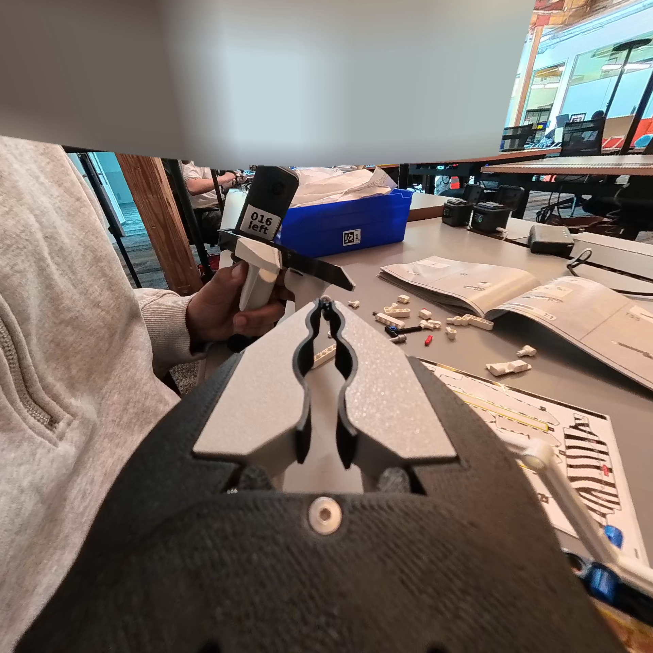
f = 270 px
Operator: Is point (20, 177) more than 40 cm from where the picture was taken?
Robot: No.
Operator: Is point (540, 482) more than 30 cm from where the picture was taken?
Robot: No.
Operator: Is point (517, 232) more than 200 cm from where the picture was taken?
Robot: No.
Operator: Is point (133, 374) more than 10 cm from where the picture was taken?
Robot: Yes.
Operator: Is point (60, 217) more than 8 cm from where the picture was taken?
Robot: Yes.
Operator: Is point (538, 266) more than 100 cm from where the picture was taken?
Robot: No.
